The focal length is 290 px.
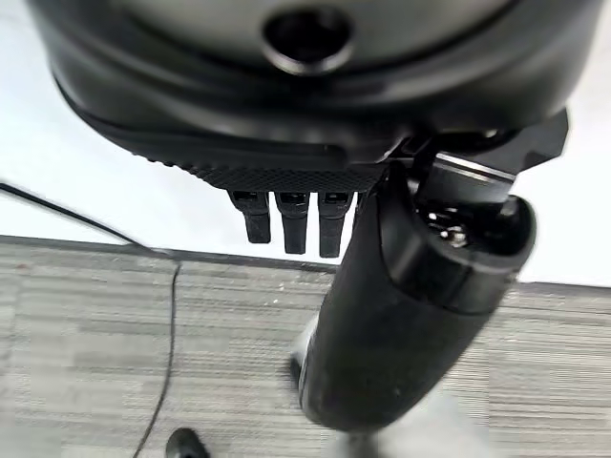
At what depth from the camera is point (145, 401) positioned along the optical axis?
0.556m

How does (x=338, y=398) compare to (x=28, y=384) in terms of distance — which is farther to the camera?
(x=28, y=384)

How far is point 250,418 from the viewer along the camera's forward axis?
21.79 inches

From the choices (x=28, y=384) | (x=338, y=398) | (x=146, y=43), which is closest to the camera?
(x=146, y=43)

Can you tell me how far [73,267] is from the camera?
57.3 cm

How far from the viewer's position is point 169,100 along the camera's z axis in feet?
0.155

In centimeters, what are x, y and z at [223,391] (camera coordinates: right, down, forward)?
(-18.3, 29.1, 55.4)

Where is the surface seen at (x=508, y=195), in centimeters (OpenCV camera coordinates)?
(4.1, -1.0, 6.3)

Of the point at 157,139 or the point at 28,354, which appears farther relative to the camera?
the point at 28,354

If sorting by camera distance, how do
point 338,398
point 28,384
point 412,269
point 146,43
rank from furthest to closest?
point 28,384, point 338,398, point 412,269, point 146,43

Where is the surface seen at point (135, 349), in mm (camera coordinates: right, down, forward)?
(-358, 214, 563)

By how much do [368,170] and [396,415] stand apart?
0.075 metres

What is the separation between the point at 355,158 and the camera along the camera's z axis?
0.061m

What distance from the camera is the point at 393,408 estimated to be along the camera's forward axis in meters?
0.087

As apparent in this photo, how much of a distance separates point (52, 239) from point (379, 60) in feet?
2.523

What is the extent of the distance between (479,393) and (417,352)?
64.0 centimetres

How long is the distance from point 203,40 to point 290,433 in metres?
0.649

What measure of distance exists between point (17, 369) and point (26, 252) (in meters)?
0.227

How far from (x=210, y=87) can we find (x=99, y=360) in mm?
702

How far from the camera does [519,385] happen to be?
581 mm

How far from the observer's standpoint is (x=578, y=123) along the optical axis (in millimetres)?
283

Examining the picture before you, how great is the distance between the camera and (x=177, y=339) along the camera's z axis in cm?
56.4
